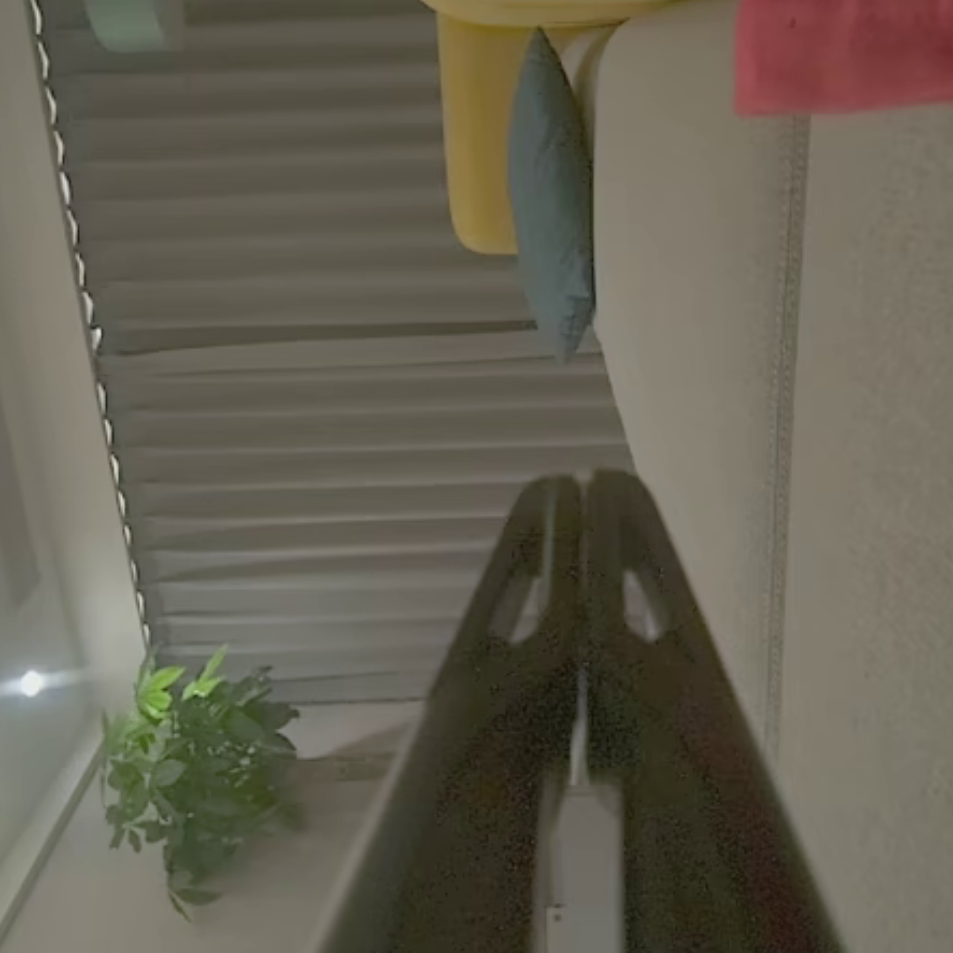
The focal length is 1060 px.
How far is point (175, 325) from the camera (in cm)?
394.5
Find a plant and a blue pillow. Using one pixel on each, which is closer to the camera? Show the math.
Plant: pixel (194, 754), depth: about 354.4 cm
Blue pillow: pixel (547, 151), depth: about 177.0 cm
Depths: 177.0 < 354.4
Closer to the camera: blue pillow
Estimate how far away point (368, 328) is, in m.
3.975
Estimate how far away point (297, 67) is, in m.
3.648
